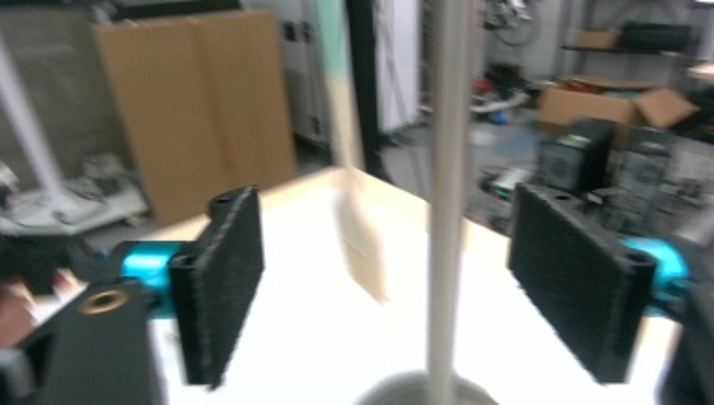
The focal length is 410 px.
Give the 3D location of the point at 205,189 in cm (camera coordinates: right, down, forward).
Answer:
(-76.9, -6.7, 203.6)

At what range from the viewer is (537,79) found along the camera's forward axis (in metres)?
3.274

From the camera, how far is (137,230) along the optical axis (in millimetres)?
1934

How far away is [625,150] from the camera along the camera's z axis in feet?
5.039

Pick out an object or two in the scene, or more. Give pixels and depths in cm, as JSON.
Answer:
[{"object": "pole", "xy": [450, 189], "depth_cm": 19.0}]

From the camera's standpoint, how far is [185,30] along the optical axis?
68.56 inches

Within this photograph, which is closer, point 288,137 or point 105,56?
point 105,56

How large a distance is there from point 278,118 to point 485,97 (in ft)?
5.435

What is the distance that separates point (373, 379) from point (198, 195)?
1856 millimetres

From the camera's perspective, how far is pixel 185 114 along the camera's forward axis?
1.854m

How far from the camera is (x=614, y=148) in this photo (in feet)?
5.560

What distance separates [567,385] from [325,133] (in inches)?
86.58

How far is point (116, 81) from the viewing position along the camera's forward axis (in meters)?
1.633

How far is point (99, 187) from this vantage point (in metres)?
2.102

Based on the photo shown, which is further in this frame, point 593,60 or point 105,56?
point 593,60

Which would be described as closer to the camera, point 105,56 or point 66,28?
point 105,56

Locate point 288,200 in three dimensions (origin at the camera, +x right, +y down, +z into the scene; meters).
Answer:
(-0.116, -0.003, 0.677)

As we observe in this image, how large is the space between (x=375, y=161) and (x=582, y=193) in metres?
0.817
